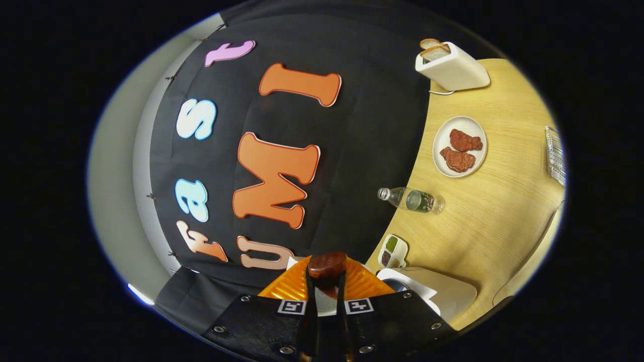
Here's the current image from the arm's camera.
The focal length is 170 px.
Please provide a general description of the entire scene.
A fisheye view shows a light wooden table holding a white toaster with bread, a plate with two pieces of brown meat, a bottle and a small divided dish. Beside the table, a black cloth backdrop displays large colourful letters. A gripper with orange fingers at the bottom edge is holding a reddish-brown object.
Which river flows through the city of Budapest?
The Danube
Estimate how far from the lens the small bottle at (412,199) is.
0.365 m.
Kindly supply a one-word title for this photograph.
Tabletop
